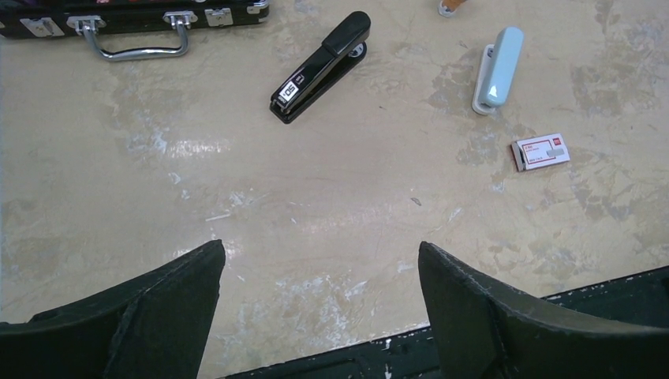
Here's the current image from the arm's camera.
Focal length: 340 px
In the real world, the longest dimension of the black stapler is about 0.151 metres.
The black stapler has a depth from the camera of 0.377 metres.
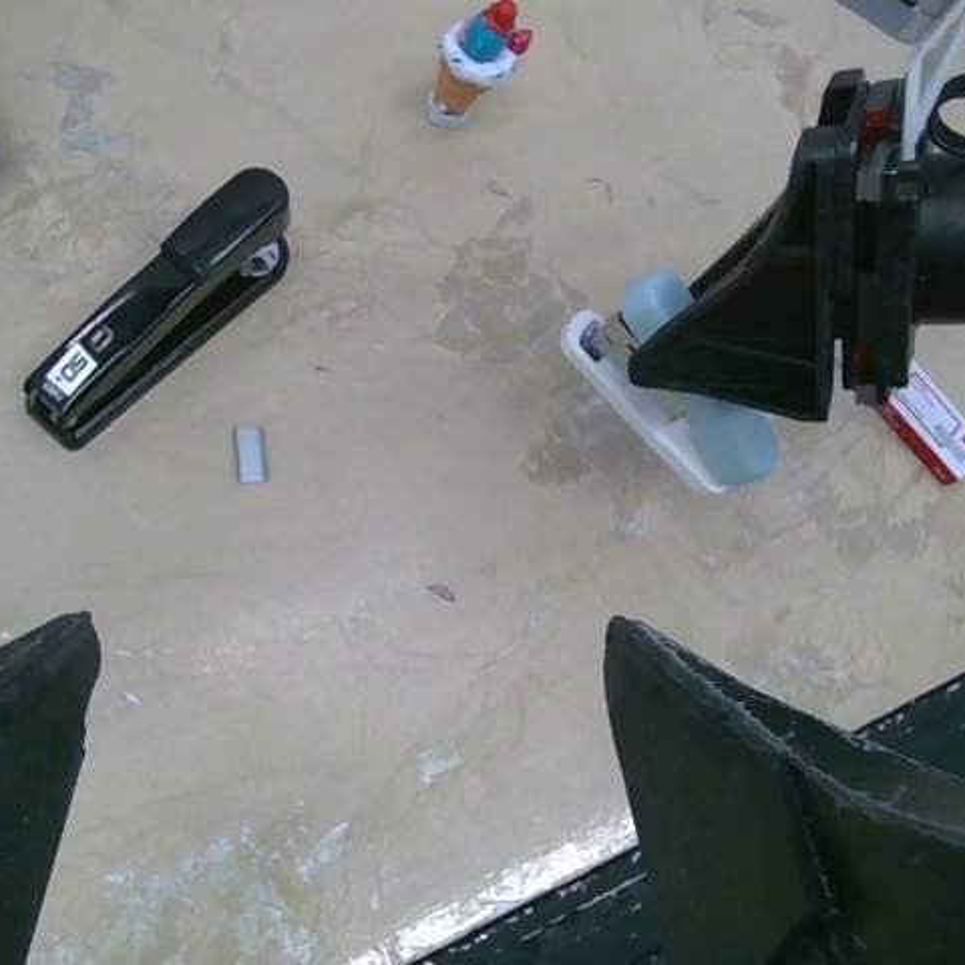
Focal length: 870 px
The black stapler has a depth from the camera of 0.376 metres.
